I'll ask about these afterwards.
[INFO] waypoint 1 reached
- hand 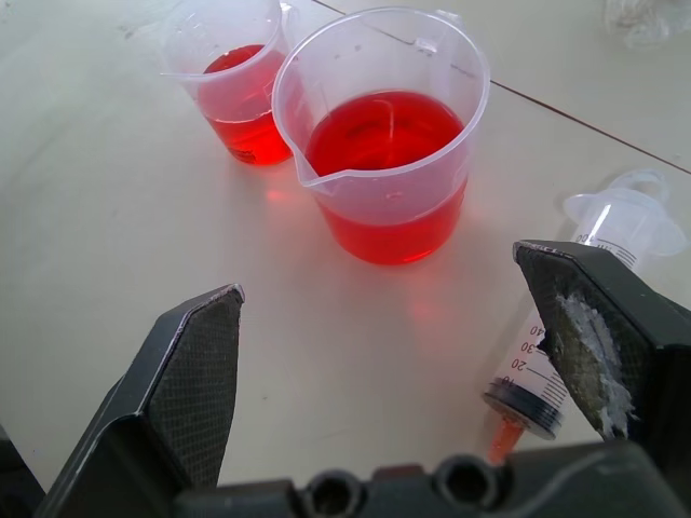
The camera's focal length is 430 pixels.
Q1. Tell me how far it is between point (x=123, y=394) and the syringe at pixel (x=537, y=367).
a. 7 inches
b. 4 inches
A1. a

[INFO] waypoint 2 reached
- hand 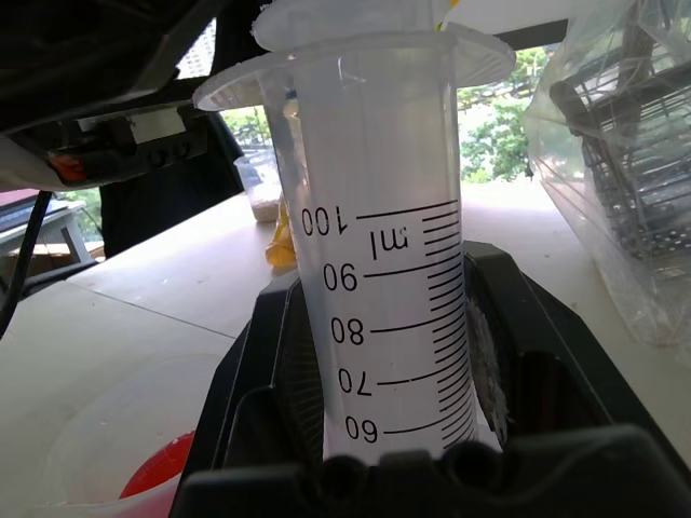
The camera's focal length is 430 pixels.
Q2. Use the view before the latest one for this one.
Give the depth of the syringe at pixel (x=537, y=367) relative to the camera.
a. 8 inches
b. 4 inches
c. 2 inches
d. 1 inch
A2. a

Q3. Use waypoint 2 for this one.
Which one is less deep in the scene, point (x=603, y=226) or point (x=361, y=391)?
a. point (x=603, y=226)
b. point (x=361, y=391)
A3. b

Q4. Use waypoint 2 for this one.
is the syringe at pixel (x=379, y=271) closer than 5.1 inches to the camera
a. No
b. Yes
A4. b

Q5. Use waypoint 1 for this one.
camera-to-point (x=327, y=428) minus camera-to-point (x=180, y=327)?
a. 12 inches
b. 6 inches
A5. b

